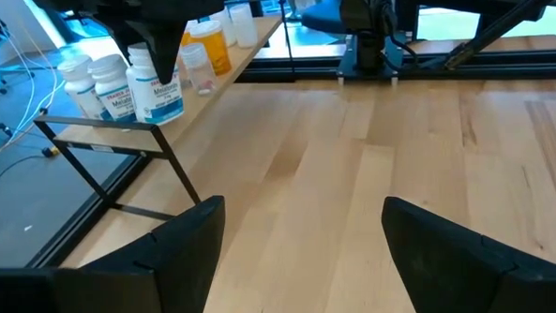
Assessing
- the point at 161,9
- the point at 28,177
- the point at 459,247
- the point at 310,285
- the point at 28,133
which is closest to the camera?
the point at 459,247

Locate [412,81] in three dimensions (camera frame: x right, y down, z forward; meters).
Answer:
(0.266, -0.148, 0.605)

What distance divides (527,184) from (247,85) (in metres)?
0.558

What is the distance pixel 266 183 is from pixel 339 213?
0.415 ft

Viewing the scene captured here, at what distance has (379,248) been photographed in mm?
358

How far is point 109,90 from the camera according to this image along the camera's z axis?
35.0cm

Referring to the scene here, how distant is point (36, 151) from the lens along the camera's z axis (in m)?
2.364

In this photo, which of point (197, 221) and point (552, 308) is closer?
point (552, 308)

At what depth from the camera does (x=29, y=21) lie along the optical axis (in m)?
3.451

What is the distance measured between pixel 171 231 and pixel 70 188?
2222mm

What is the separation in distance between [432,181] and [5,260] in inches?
81.43

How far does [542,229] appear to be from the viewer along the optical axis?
33.9 centimetres

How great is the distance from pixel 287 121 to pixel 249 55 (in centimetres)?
15.0

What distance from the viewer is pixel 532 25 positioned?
0.679m

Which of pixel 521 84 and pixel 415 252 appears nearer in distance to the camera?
pixel 415 252

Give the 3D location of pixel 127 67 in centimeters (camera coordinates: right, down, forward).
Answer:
(-17.8, -10.6, 35.6)

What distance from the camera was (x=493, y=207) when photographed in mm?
369

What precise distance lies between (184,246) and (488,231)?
388 millimetres

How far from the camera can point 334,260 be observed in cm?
35.8

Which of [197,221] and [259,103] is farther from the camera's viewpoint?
[259,103]

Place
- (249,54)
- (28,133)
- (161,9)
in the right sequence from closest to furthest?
(161,9) < (249,54) < (28,133)

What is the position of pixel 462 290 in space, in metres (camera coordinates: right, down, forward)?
(0.040, 0.029, 0.065)

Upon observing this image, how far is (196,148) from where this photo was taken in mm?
580
